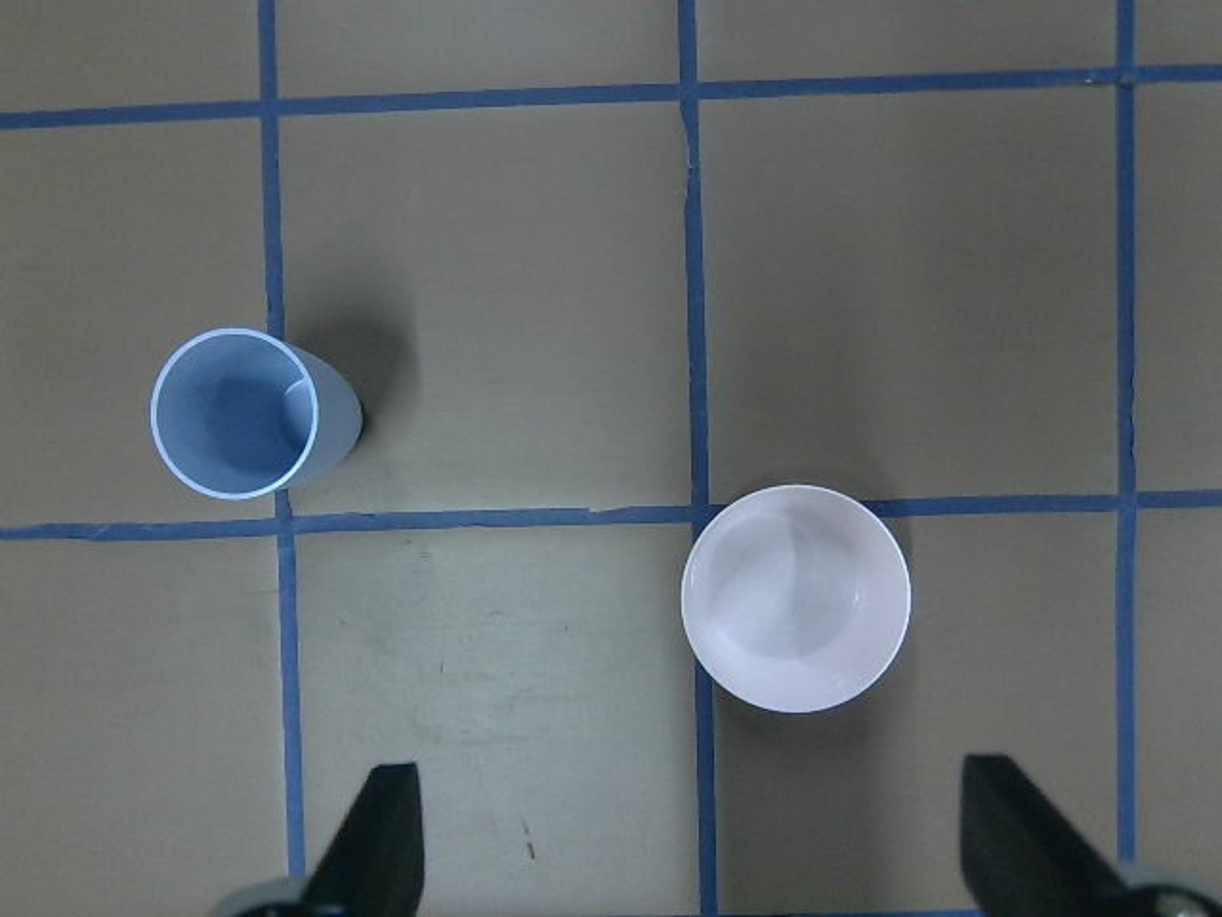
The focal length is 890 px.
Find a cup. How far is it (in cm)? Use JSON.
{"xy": [252, 419], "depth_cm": 49.2}
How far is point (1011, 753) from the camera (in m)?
0.506
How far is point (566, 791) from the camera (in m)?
0.514
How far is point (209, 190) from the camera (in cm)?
50.9
